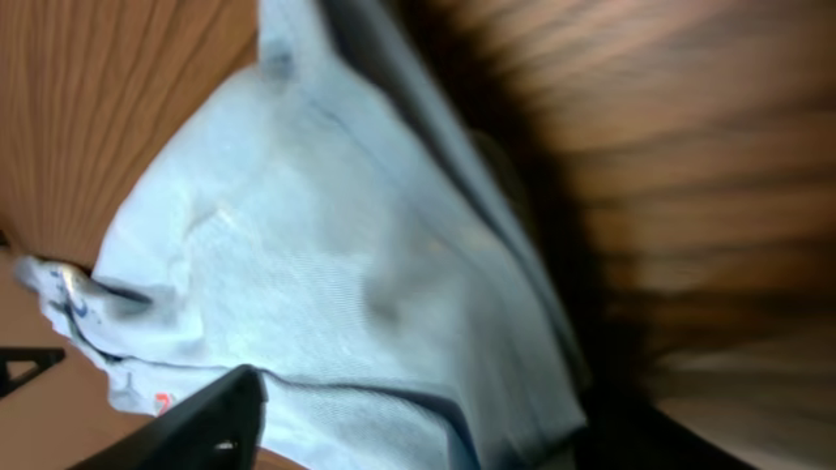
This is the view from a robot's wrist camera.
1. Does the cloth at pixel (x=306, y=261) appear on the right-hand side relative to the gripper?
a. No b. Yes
a
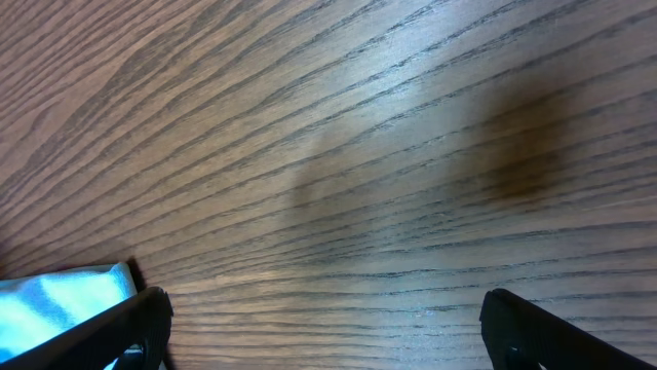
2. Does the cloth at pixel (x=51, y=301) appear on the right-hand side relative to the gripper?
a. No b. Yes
a
